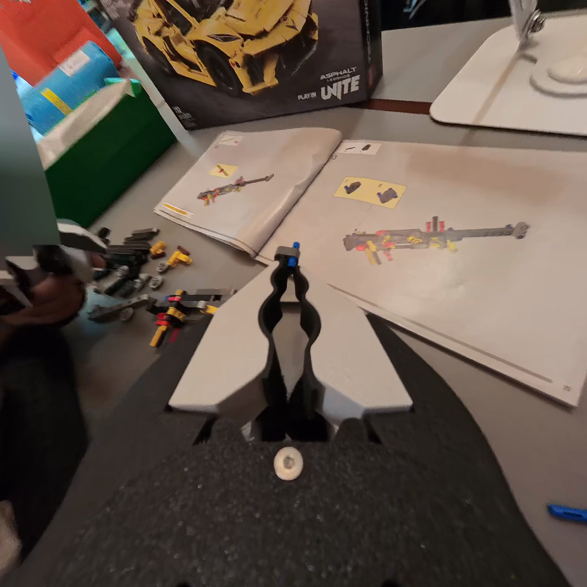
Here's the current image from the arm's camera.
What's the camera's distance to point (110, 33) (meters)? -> 1.141 meters
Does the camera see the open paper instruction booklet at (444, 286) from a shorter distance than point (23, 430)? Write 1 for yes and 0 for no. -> 1
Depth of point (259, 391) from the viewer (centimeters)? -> 6.9 centimeters
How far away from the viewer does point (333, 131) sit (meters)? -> 0.304 meters
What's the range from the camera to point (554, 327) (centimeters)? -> 15.5 centimeters
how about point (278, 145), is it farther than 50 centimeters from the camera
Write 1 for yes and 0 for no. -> 0
